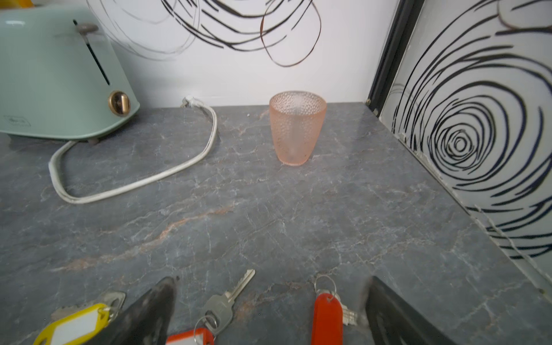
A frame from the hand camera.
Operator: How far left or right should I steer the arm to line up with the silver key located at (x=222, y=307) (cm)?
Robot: left by 4.1
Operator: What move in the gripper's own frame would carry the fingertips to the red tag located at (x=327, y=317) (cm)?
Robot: right by 4.3, then down by 7.5, then forward by 2.5
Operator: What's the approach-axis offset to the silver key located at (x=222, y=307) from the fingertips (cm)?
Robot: 3.2
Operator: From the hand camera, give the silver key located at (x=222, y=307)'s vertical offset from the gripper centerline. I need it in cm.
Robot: down by 7.6
